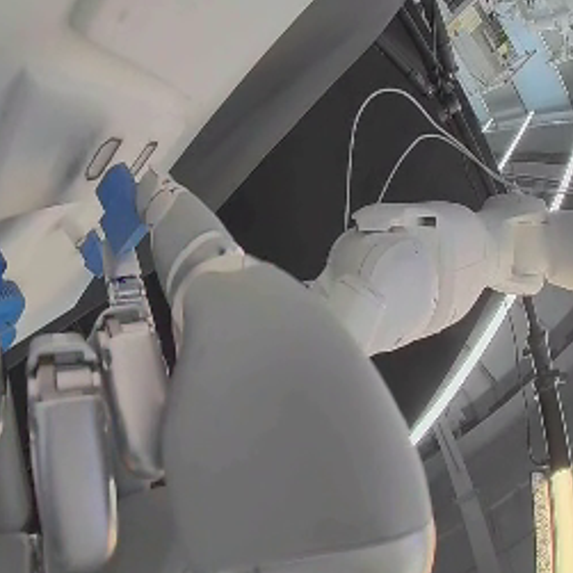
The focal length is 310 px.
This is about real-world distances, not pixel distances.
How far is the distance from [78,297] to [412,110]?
0.72 metres

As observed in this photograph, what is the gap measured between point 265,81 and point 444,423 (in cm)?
311.0

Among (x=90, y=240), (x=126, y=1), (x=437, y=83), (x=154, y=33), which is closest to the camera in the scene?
(x=126, y=1)

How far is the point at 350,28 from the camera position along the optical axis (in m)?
0.33

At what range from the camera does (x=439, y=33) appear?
52.7 cm

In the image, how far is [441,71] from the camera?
1.896 ft

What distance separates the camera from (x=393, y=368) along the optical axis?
1213 millimetres

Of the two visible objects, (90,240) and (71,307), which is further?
(71,307)

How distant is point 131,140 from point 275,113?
282mm

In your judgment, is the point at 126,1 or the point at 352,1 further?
the point at 352,1

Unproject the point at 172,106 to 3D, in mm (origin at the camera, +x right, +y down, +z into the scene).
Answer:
(-58, -80, 149)

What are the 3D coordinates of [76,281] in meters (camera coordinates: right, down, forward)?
(-0.192, -0.005, 0.239)

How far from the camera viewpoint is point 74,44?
0.07 meters

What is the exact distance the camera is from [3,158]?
69 millimetres

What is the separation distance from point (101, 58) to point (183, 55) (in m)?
0.05

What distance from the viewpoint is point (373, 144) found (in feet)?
2.19

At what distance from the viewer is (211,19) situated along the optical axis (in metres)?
0.12

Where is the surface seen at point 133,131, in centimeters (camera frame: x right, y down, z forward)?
(-7.2, -6.3, 13.1)

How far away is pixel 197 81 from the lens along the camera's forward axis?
0.499 feet

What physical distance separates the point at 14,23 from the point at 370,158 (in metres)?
0.71

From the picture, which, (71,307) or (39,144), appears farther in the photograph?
(71,307)

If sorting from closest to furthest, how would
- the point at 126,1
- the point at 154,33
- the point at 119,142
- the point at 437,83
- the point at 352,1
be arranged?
the point at 126,1
the point at 154,33
the point at 119,142
the point at 352,1
the point at 437,83

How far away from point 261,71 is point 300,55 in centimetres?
7.0
